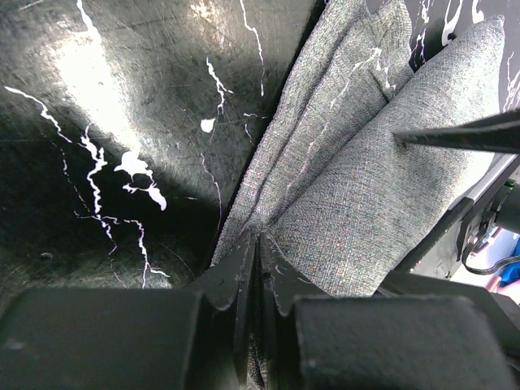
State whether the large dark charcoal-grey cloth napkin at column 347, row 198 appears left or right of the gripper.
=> Relative to the gripper, the large dark charcoal-grey cloth napkin at column 347, row 198 is on the right.
